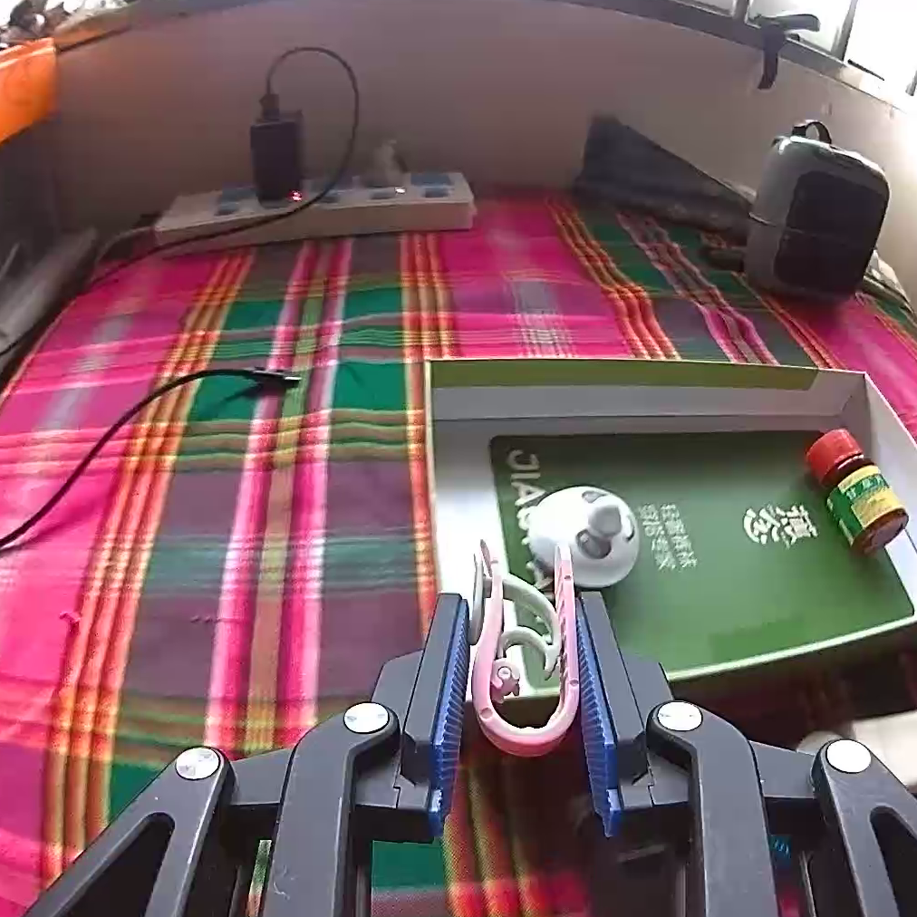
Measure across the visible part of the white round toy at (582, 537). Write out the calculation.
Actual size ≈ 4.1 cm
Opposite edges: (527, 537), (639, 537)
Size in the image = 639 - 527 = 112 px
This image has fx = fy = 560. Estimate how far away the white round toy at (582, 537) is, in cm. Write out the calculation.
Distance from the camera = focal length · actual size / size in the image = 560 · 4.1 / 112 = 20.5 cm
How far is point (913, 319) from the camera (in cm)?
44.6
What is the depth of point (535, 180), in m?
0.495
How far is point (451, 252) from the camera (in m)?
0.379
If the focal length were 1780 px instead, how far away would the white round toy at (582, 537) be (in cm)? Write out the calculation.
Distance from the camera = focal length · actual size / size in the image = 1780 · 4.1 / 112 = 65.2 cm
